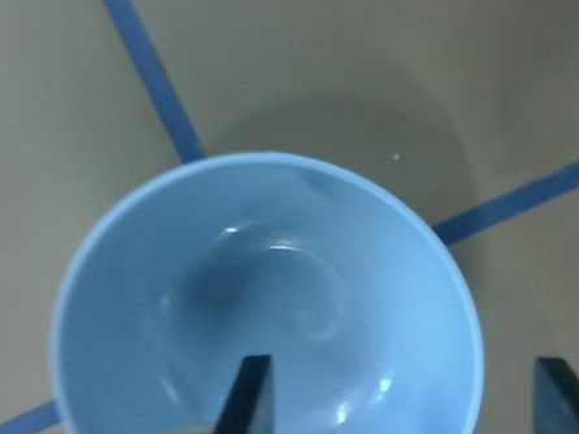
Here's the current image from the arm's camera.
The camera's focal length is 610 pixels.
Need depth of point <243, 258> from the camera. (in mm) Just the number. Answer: 241
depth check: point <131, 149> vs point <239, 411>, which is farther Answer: point <131, 149>
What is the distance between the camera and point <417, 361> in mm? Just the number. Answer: 221
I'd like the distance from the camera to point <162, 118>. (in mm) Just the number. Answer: 249
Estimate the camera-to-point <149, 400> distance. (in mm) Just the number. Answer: 226
